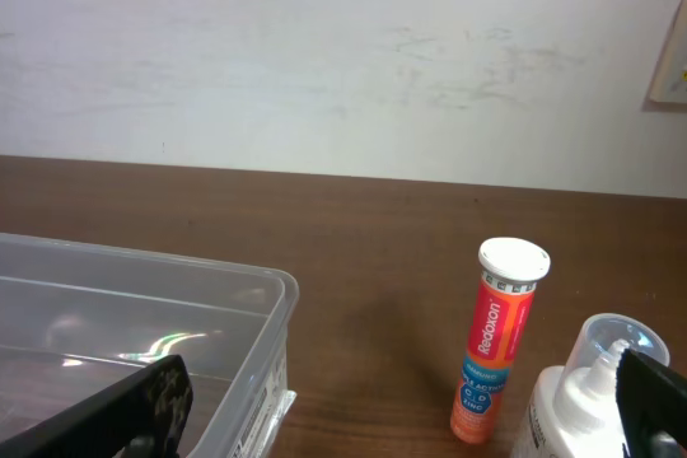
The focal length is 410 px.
Q1. Do you agree or disagree: the gripper isn't to the left of the orange Redoxon tube seen at (514,261) in the wrist camera image.
A1. disagree

Q2. If the robot turned its wrist camera as little as possible so that the white bottle seen at (571,428) just slipped out of view, would it turn left or right?
A2. left

Q3. Between the orange Redoxon tube seen at (514,261) and the image centre, which has the smaller pixel x-coordinate, the object or the centre?
A3. the centre

